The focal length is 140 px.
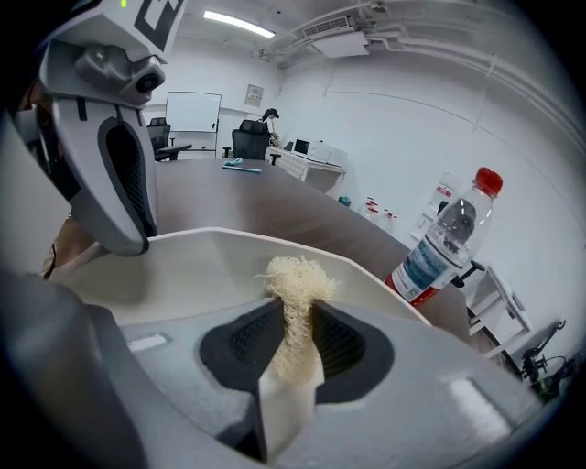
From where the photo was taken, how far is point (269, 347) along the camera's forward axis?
0.082 meters

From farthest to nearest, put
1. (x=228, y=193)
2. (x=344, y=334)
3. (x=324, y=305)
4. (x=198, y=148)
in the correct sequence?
(x=198, y=148) > (x=228, y=193) > (x=324, y=305) > (x=344, y=334)

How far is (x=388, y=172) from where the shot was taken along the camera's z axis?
182.0cm

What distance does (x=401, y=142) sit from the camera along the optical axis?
1581mm

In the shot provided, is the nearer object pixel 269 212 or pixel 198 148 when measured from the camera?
pixel 269 212

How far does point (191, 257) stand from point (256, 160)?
92.0 cm

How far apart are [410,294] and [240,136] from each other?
2.048 m

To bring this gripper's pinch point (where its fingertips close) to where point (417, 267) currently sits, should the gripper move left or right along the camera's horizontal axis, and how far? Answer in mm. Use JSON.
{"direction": "right", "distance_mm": 147}

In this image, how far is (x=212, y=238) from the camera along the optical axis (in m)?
0.097

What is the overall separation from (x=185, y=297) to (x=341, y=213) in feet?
1.423

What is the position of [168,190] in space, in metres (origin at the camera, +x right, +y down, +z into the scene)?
(-0.351, -0.111, 0.300)

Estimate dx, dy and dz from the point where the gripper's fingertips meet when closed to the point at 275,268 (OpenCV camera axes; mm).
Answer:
(-10, -21, 10)

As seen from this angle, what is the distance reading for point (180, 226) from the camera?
0.213m

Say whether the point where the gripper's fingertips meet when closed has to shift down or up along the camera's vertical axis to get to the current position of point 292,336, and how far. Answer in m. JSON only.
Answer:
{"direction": "down", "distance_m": 0.036}

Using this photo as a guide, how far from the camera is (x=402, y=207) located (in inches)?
67.79

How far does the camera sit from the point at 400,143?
1.595 metres

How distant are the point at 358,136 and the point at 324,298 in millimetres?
2820

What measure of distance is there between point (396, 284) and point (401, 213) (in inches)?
85.12

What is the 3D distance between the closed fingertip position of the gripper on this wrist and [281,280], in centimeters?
1.4

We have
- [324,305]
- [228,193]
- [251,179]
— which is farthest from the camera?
[251,179]

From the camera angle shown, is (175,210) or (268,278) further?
(175,210)

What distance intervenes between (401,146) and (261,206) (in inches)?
95.62

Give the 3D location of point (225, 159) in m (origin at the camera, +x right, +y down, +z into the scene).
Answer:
(-0.403, -0.418, 0.716)

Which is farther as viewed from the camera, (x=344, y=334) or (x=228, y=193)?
(x=228, y=193)

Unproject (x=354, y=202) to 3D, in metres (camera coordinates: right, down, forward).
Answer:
(1.067, -0.502, 2.334)

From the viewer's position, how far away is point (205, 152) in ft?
9.493

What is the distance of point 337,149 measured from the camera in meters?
2.006
